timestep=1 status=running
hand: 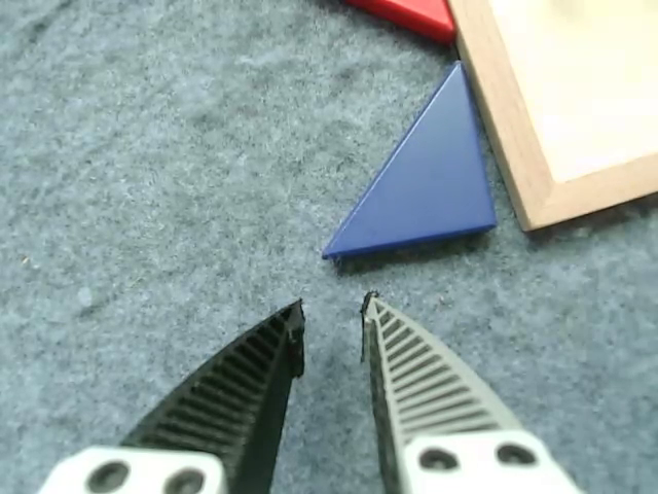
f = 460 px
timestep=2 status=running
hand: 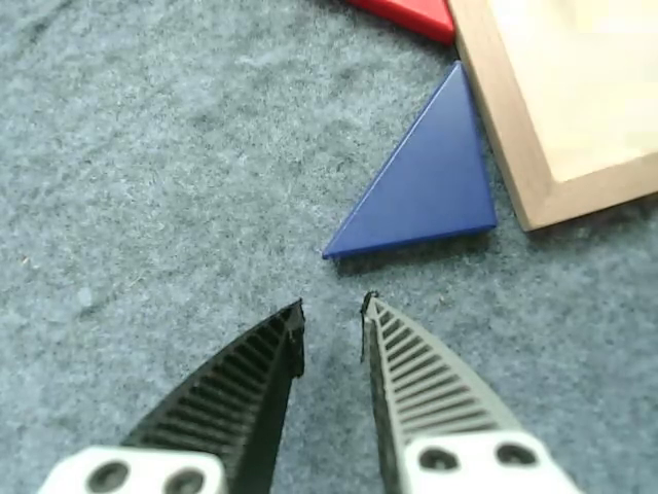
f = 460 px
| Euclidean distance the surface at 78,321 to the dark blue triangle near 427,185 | 11.5 centimetres |
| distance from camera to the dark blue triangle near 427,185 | 12.6 centimetres |
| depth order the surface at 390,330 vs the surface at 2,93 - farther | the surface at 2,93 |
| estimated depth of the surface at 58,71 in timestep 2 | 15.5 centimetres |
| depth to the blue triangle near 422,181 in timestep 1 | 12.6 centimetres |
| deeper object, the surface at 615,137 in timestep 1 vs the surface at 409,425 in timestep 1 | the surface at 615,137 in timestep 1 |
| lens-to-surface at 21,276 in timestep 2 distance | 15.2 centimetres |
